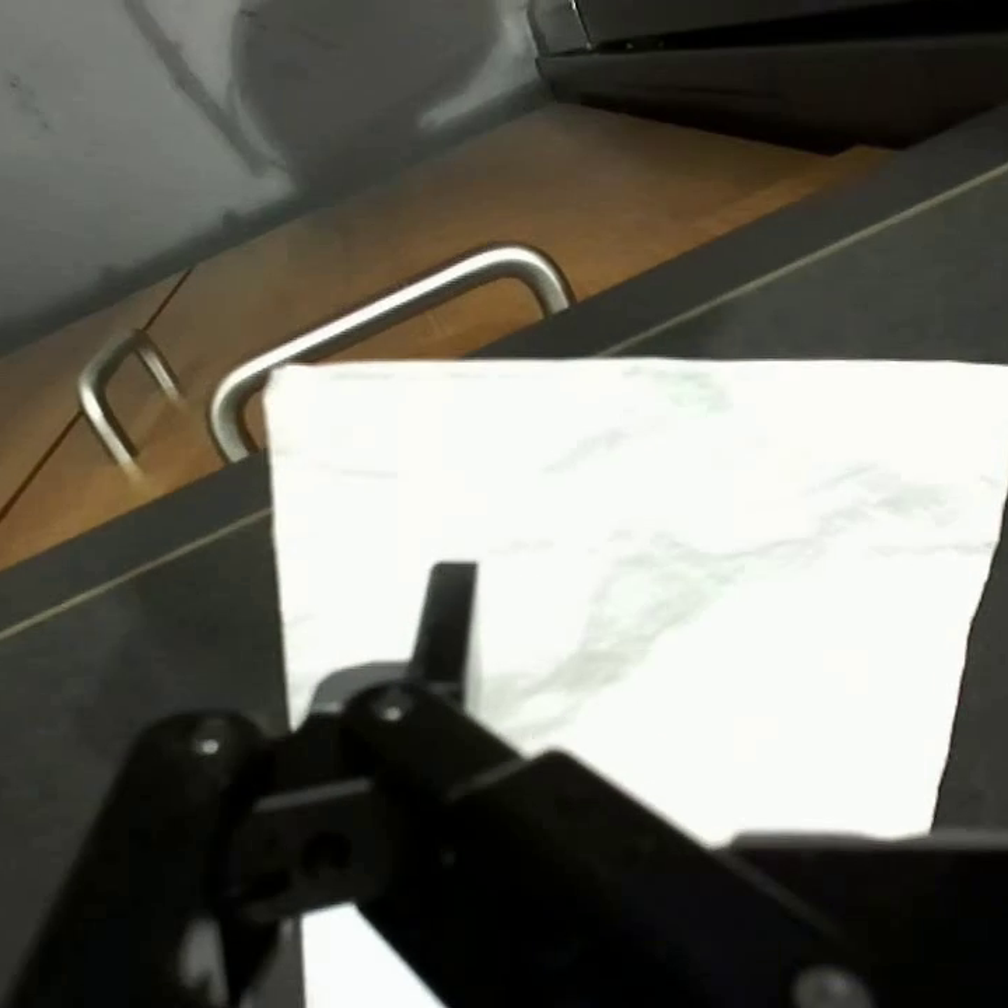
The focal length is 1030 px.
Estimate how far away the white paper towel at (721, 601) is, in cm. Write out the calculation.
Physical size ≈ 14.3 cm
Endpoints: (282, 599), (976, 603)
Apparent size = √((976 - 282)² + (603 - 599)²) = 694 px
Depth = focal length · physical size / apparent size = 1030 · 14.3 / 694 = 21.2 cm
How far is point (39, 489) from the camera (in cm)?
40.9
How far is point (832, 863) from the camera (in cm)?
9.2
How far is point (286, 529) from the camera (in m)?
0.19
